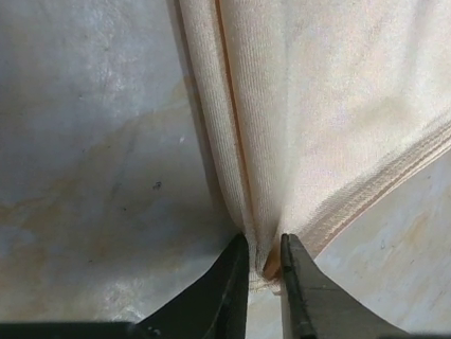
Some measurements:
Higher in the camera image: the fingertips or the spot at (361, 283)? In the camera image, the fingertips appear higher than the spot at (361, 283).
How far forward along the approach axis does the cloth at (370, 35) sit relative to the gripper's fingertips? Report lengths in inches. Estimated 1.8 in.
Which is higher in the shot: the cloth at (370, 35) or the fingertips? The cloth at (370, 35) is higher in the shot.
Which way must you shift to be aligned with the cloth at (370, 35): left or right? Right, no doubt.
